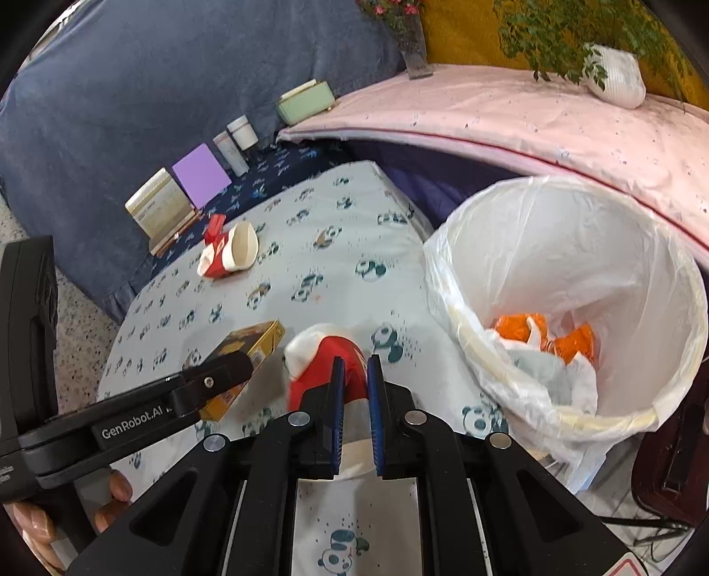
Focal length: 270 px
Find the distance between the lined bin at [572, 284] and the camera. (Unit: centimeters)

27.4 centimeters

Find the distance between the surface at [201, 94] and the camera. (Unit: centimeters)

66.2 centimeters

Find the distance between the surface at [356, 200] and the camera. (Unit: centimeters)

34.3 centimeters

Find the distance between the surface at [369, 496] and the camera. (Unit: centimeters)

13.0 centimeters

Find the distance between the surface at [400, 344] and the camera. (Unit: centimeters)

18.5 centimeters

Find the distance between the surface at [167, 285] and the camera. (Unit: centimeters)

46.4 centimeters

